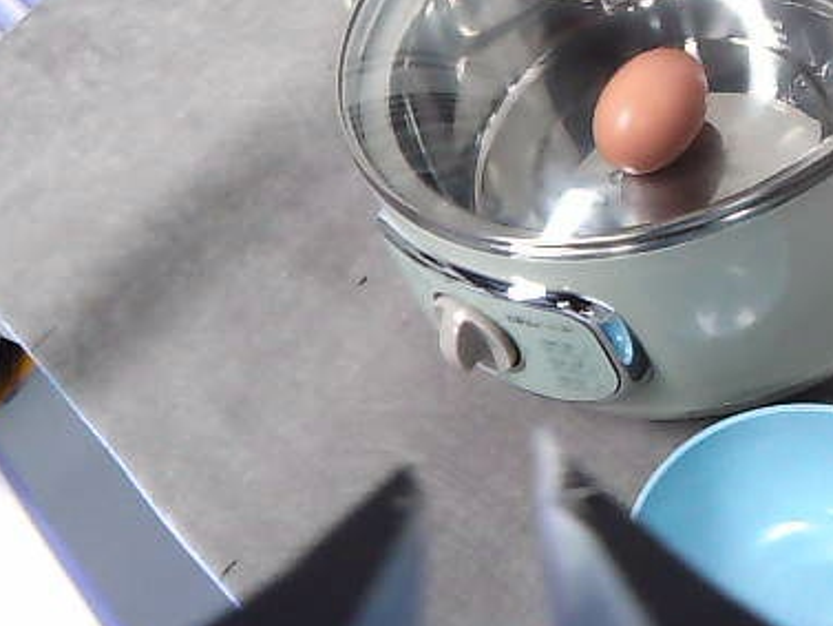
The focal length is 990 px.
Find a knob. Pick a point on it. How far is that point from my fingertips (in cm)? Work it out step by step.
Where the fingertips would meet: at (489, 483), depth ≈ 13.4 cm
Knob: at (469, 339), depth ≈ 36.8 cm
Ahead = object depth - fingertip depth = 36.8 - 13.4 = 23.4 cm
Right of the fingertips ≈ -0.8 cm
Down from the fingertips ≈ -0.8 cm
Straight-line distance = sqrt(ahead^2 + right^2 + down^2) = sqrt(23.4^2 + (-0.8)^2 + (-0.8)^2) = 23.4 cm
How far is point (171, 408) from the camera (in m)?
0.53
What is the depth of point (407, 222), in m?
0.36
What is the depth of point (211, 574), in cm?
46.3
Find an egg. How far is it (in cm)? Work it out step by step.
Pixel: (646, 122)
Edges: (649, 51), (649, 171)
Apparent size = 171 - 51 = 120 px
True size ≈ 4.9 cm
Distance from the camera = focal length * true size / apparent size = 990 * 4.9 / 120 = 40.4 cm
